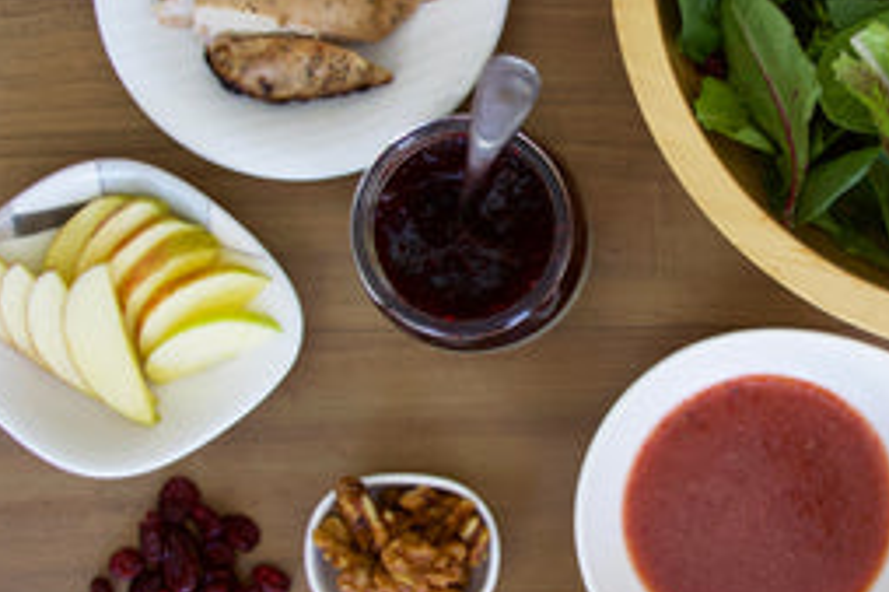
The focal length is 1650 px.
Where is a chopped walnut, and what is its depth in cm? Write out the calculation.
Location: (400, 548)
Opposite edges: (313, 534), (484, 558)
Size in the image = sqrt((484 - 313)^2 + (558 - 534)^2) = 173 px
Real size ≈ 6.3 cm
Depth = focal length * real size / size in the image = 1650 * 6.3 / 173 = 60.1 cm
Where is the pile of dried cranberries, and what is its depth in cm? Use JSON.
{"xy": [190, 579], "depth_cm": 61.5}
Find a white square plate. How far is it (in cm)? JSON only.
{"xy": [71, 408], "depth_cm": 60.9}
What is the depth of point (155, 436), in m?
0.60
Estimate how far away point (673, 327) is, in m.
0.62
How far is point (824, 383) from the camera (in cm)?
60.7
